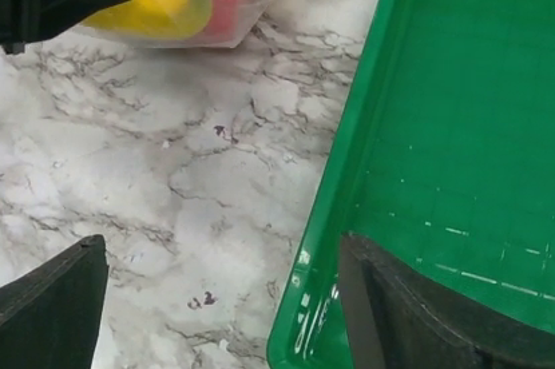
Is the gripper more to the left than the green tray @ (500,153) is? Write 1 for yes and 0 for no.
1

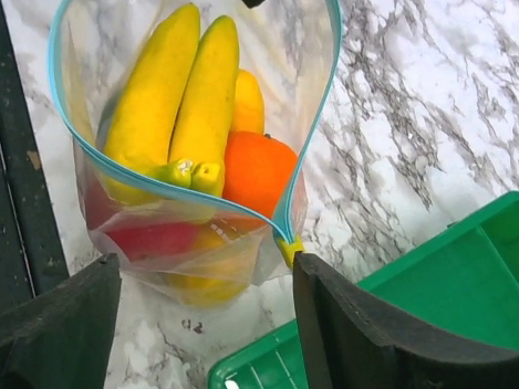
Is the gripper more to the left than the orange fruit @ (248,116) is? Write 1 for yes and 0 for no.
1

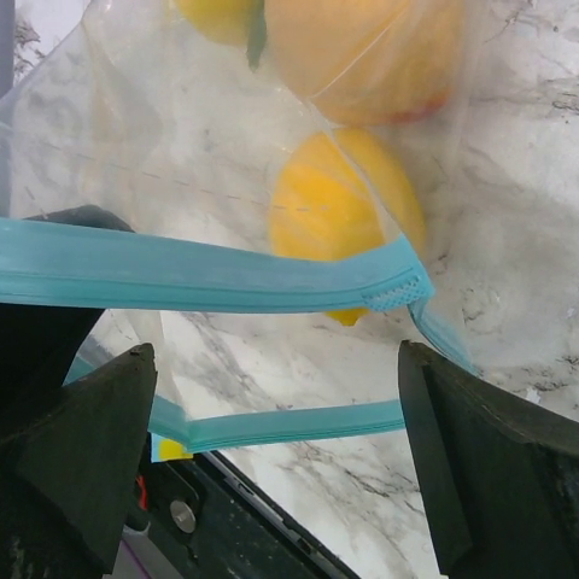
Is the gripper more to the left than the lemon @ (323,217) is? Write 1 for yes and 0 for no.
1

